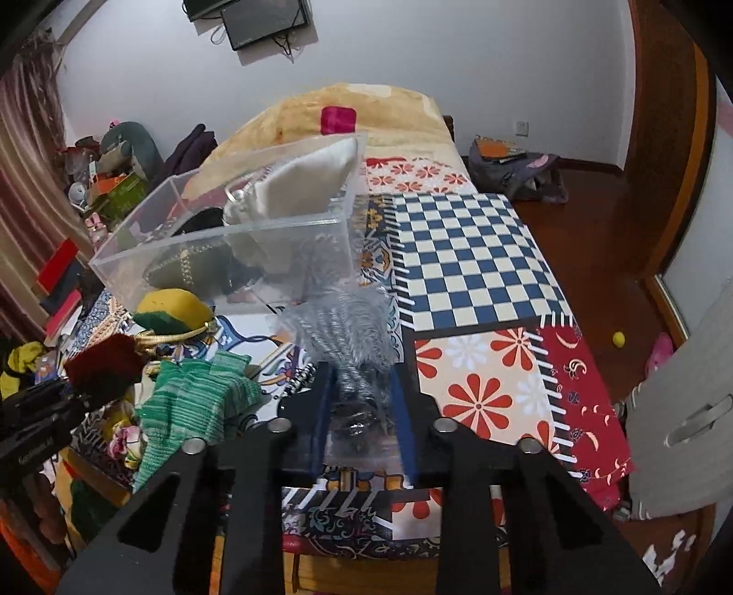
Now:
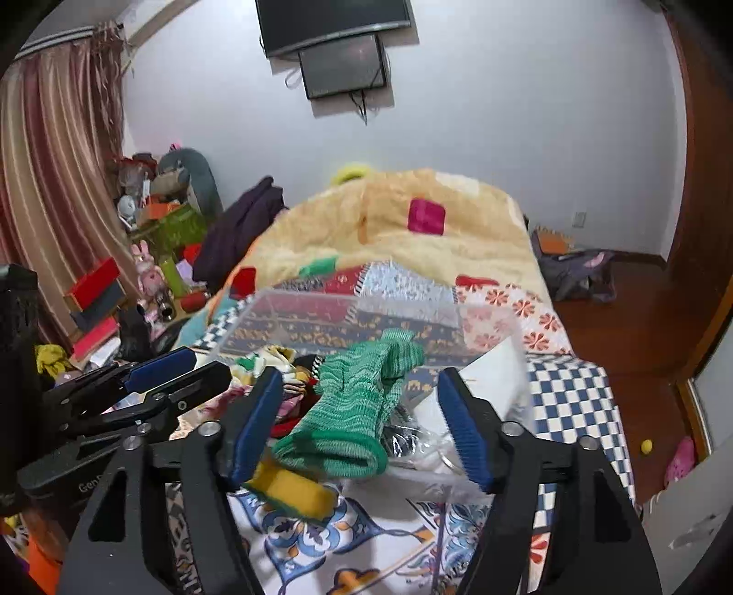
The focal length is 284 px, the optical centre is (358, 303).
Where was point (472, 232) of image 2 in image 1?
[383, 126]
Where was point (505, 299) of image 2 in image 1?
[411, 168]
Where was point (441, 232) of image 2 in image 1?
[352, 130]
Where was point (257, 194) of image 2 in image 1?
[191, 140]
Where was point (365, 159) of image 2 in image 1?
[295, 95]
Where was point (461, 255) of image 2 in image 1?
[370, 144]
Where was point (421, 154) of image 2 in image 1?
[349, 81]
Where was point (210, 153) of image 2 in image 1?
[148, 121]
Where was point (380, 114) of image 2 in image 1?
[304, 51]
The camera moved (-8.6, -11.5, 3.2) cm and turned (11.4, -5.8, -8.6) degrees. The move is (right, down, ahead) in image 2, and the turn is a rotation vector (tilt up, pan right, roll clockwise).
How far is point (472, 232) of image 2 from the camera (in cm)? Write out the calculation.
Match in image 1: (383, 126)
Lens distortion: too large to triangulate
Estimated depth: about 59.6 cm
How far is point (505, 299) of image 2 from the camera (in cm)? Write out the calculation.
Match in image 1: (411, 168)
Lens distortion: too large to triangulate
Estimated depth: about 43.5 cm
